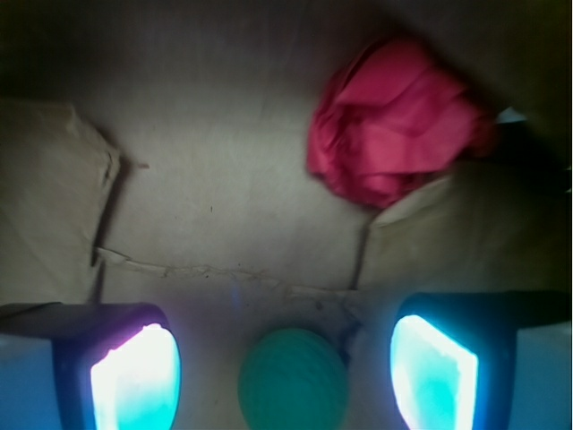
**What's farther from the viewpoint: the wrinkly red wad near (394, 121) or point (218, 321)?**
point (218, 321)

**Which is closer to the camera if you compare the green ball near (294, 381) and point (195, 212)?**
green ball near (294, 381)

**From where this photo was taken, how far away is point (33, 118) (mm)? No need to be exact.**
102

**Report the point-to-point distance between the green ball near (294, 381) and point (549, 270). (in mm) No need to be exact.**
109

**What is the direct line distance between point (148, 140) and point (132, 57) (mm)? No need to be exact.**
29

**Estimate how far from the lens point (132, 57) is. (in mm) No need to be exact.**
100

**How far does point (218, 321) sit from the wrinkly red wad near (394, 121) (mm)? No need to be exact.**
95

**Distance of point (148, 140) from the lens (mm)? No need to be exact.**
109

